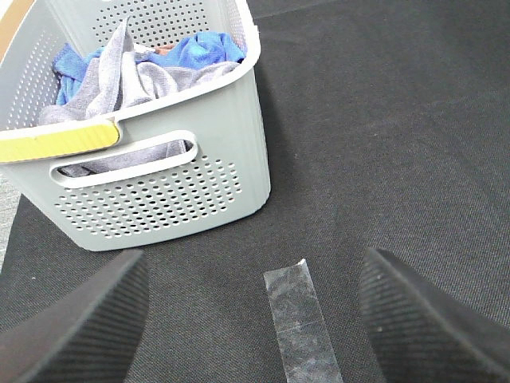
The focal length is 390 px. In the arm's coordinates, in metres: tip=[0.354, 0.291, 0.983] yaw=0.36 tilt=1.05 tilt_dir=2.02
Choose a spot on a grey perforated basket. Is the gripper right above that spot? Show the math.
Grey perforated basket: pixel (160, 200)
Spot straight below the gripper: below the picture
Gap right in the picture ≈ -0.111 m
Gap up in the picture ≈ 0.164 m
Picture right, in the arm's axes = (cos(yaw), sin(yaw)) = (cos(0.36), sin(0.36)) = (0.936, 0.352)
Picture up, in the arm's axes = (-sin(yaw), cos(yaw)) = (-0.352, 0.936)
Move = gap right × picture right + gap up × picture up = -0.111 × (0.936, 0.352) + 0.164 × (-0.352, 0.936) = (-0.162, 0.114) m
New position = tip + move = (0.354, 0.291) + (-0.162, 0.114) = (0.192, 0.405) m
Length of the move = √((-0.162)² + 0.114²) = 0.198 m
Lined up (within 0.02 m)? 0.198 ≥ 0.02, so no
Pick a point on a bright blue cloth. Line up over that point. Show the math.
Bright blue cloth: pixel (200, 49)
Spot straight below the gripper: below the picture
Gap right in the picture ≈ -0.089 m
Gap up in the picture ≈ 0.393 m
Picture right, in the arm's axes = (cos(yaw), sin(yaw)) = (cos(0.36), sin(0.36)) = (0.936, 0.352)
Picture up, in the arm's axes = (-sin(yaw), cos(yaw)) = (-0.352, 0.936)
Move = gap right × picture right + gap up × picture up = -0.089 × (0.936, 0.352) + 0.393 × (-0.352, 0.936) = (-0.222, 0.337) m
New position = tip + move = (0.354, 0.291) + (-0.222, 0.337) = (0.132, 0.628) m
Length of the move = √((-0.222)² + 0.337²) = 0.404 m
Already lined up (within 0.02 m)? 0.404 ≥ 0.02, so no
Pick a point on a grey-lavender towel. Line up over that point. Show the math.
Grey-lavender towel: pixel (131, 84)
Spot straight below the gripper: below the picture
Gap right in the picture ≈ -0.146 m
Gap up in the picture ≈ 0.287 m
Picture right, in the arm's axes = (cos(yaw), sin(yaw)) = (cos(0.36), sin(0.36)) = (0.936, 0.352)
Picture up, in the arm's axes = (-sin(yaw), cos(yaw)) = (-0.352, 0.936)
Move = gap right × picture right + gap up × picture up = -0.146 × (0.936, 0.352) + 0.287 × (-0.352, 0.936) = (-0.238, 0.217) m
New position = tip + move = (0.354, 0.291) + (-0.238, 0.217) = (0.116, 0.508) m
Length of the move = √((-0.238)² + 0.217²) = 0.322 m
Already lined up (within 0.02 m)? 0.322 ≥ 0.02, so no
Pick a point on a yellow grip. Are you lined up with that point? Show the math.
Yellow grip: pixel (56, 143)
Spot straight below the gripper: below the picture
Gap right in the picture ≈ -0.154 m
Gap up in the picture ≈ 0.148 m
Picture right, in the arm's axes = (cos(yaw), sin(yaw)) = (cos(0.36), sin(0.36)) = (0.936, 0.352)
Picture up, in the arm's axes = (-sin(yaw), cos(yaw)) = (-0.352, 0.936)
Move = gap right × picture right + gap up × picture up = -0.154 × (0.936, 0.352) + 0.148 × (-0.352, 0.936) = (-0.196, 0.084) m
New position = tip + move = (0.354, 0.291) + (-0.196, 0.084) = (0.158, 0.375) m
Length of the move = √((-0.196)² + 0.084²) = 0.213 m
Lined up (within 0.02 m)? 0.213 ≥ 0.02, so no
